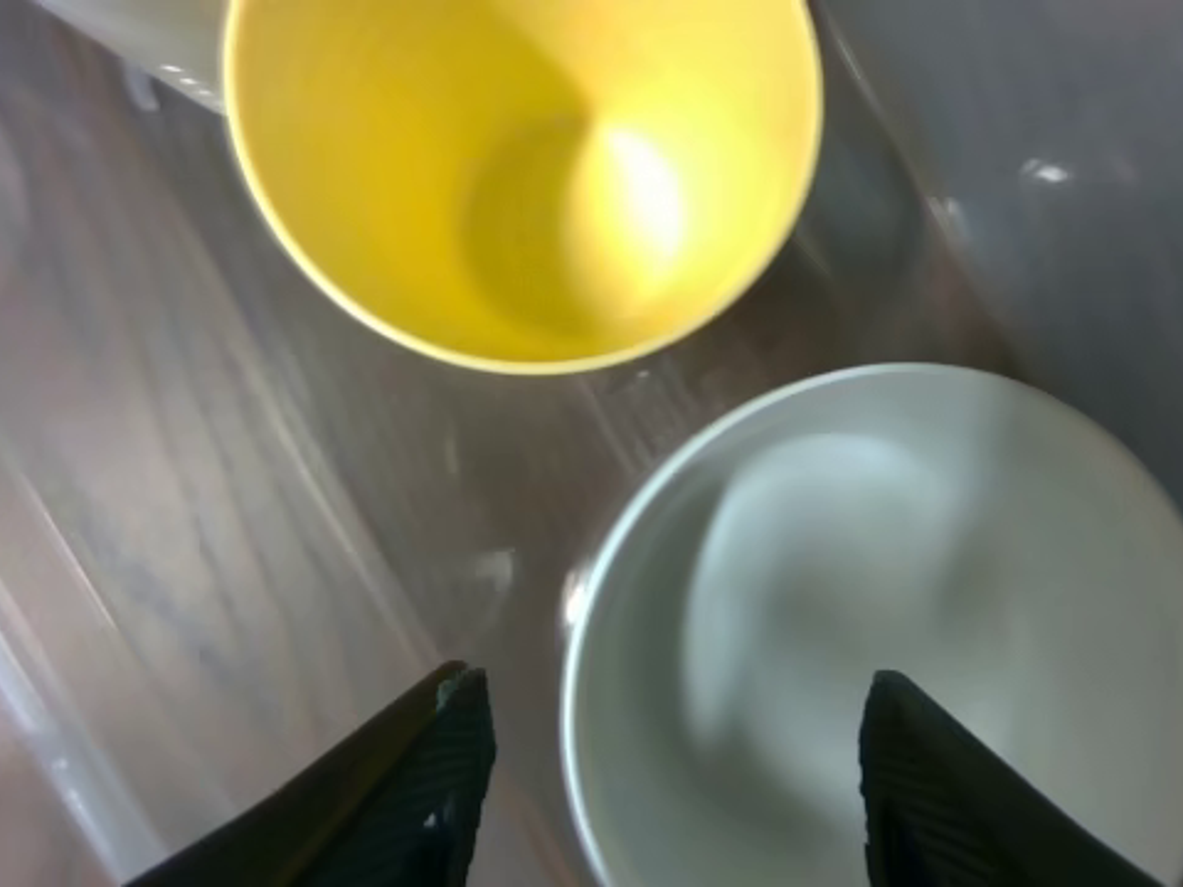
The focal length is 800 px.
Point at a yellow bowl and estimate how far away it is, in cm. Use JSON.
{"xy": [528, 161], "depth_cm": 18.4}
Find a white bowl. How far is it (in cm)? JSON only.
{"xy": [905, 521], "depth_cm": 19.5}
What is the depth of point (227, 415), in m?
0.181
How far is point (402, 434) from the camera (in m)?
0.184
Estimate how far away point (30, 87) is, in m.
0.177
